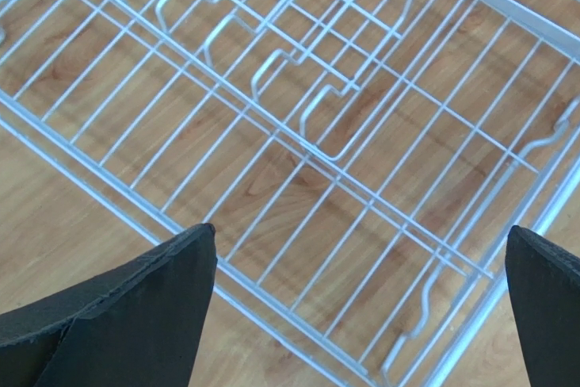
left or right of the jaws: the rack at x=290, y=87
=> I'd say left.
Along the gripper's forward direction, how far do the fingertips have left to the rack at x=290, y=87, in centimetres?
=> 22.6 cm ahead.
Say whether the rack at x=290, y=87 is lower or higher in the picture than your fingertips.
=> In the picture, the rack at x=290, y=87 appears higher than the fingertips.
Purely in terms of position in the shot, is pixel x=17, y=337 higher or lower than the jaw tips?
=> In the shot, pixel x=17, y=337 appears lower than the jaw tips.
